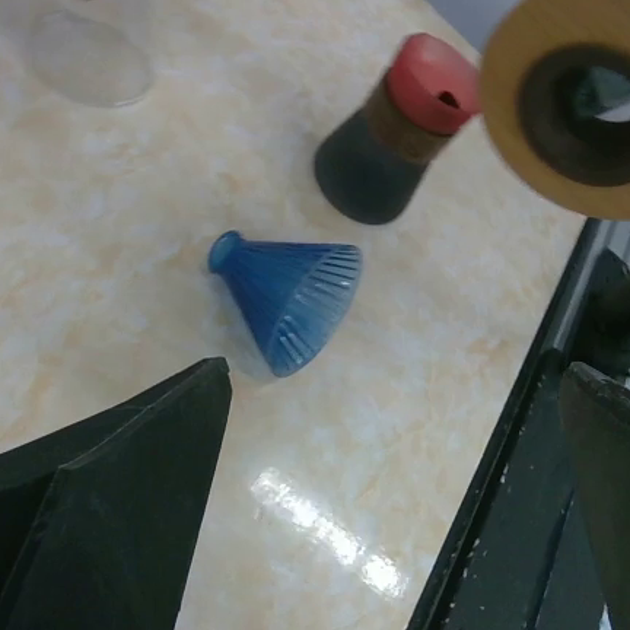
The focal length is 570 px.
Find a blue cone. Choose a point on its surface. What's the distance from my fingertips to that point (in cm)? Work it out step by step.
Where the fingertips would meet: at (390, 377), depth ≈ 14.9 cm
Blue cone: at (293, 289), depth ≈ 32.7 cm
Forward = object depth - fingertip depth = 32.7 - 14.9 = 17.8 cm
Right of the fingertips ≈ -5.4 cm
Down from the fingertips ≈ -2.8 cm
Straight-line distance = sqrt(forward^2 + right^2 + down^2) = sqrt(17.8^2 + (-5.4)^2 + (-2.8)^2) = 18.8 cm
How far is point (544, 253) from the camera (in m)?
0.587
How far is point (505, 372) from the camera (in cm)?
48.2
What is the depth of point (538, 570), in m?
0.404
